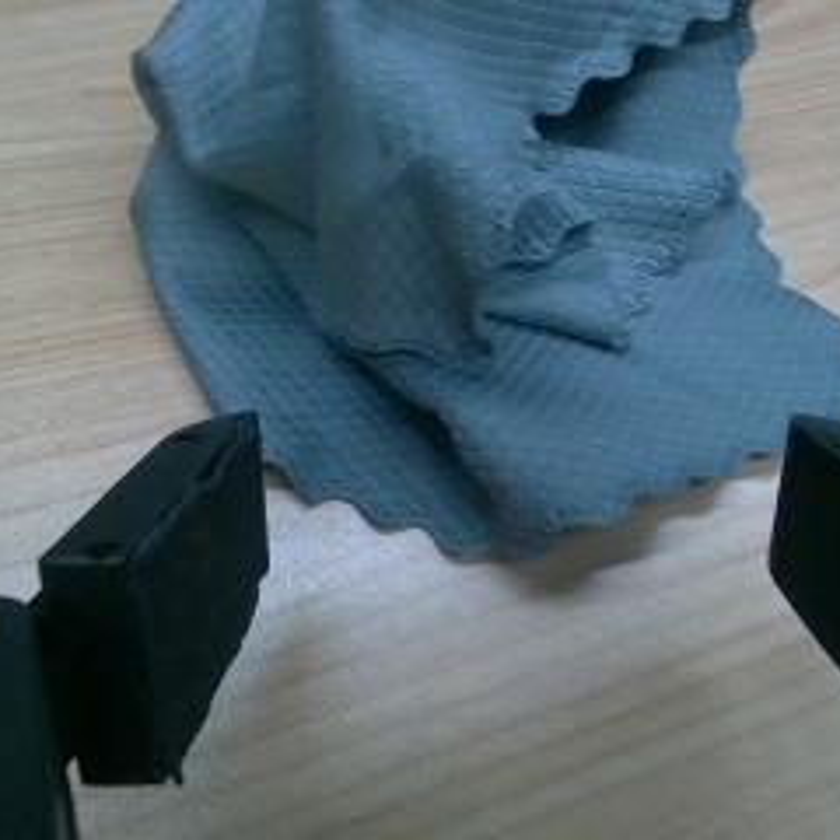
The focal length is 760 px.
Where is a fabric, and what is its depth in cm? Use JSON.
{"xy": [460, 264], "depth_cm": 11.1}
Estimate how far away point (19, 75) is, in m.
0.18
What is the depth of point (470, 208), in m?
0.11
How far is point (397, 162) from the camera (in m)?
0.11
